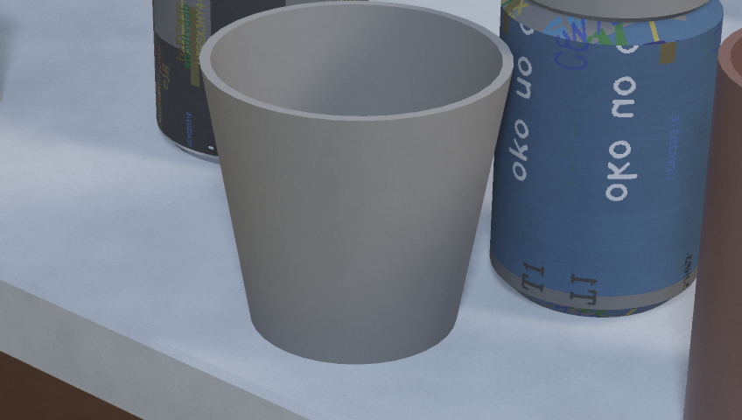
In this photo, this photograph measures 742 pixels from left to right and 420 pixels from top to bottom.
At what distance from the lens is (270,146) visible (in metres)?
0.553

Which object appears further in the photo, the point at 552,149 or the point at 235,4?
the point at 235,4

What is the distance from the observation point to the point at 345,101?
0.624m

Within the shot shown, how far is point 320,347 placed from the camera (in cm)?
58.6

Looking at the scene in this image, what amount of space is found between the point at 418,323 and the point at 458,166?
0.052m

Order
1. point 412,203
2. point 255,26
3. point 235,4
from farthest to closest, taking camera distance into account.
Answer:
point 235,4, point 255,26, point 412,203

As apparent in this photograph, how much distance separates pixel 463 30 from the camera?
0.604 meters

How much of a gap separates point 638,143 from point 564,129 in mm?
21

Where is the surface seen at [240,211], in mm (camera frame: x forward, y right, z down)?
(579, -37, 0)

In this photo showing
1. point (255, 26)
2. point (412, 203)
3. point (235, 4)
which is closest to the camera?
point (412, 203)

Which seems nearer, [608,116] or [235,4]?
[608,116]

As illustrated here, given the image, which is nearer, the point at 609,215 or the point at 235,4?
the point at 609,215

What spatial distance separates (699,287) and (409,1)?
34.0cm

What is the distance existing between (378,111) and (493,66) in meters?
0.049

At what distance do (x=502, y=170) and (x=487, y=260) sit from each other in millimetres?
46

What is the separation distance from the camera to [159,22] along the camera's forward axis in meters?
0.697

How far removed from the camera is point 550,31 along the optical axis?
576 millimetres

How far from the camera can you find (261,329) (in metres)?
0.600

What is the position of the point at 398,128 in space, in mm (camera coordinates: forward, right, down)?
(543, 7, -21)

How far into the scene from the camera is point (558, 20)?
57.6cm

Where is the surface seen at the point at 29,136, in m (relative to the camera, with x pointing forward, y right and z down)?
(0.724, -0.119, -0.026)

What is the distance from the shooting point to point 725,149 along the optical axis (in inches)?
19.85

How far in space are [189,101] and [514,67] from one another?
147 mm
